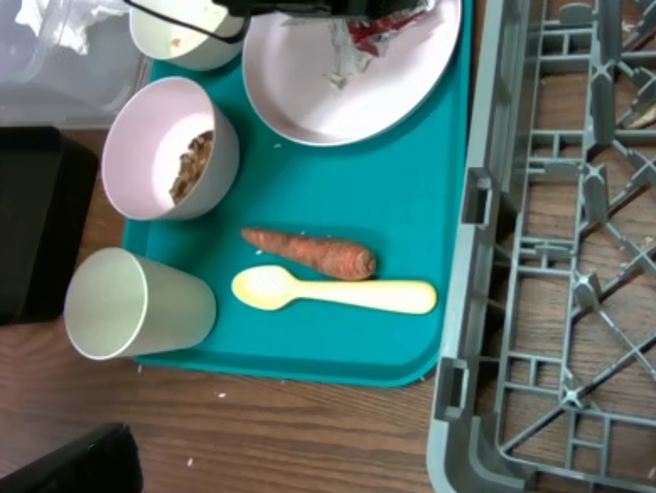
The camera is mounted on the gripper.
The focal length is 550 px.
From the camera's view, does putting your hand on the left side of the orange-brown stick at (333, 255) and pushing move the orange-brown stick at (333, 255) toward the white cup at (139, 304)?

no

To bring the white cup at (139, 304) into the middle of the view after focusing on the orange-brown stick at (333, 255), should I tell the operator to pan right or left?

left

